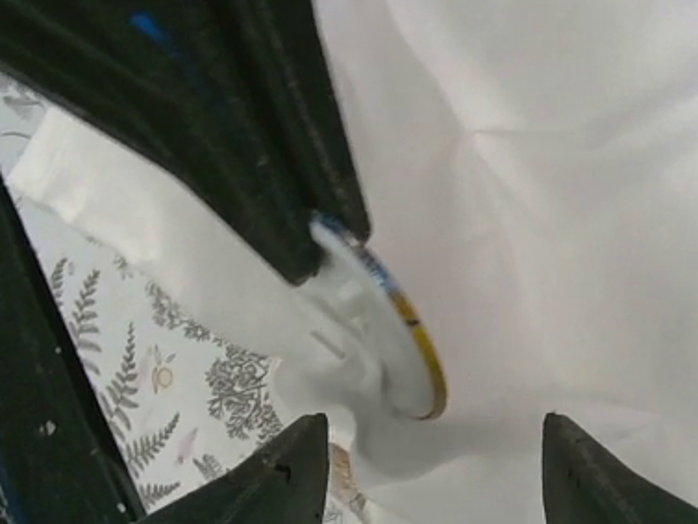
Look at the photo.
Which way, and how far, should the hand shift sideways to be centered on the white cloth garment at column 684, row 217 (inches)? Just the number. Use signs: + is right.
2.8
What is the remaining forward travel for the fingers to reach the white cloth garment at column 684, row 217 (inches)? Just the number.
3.2
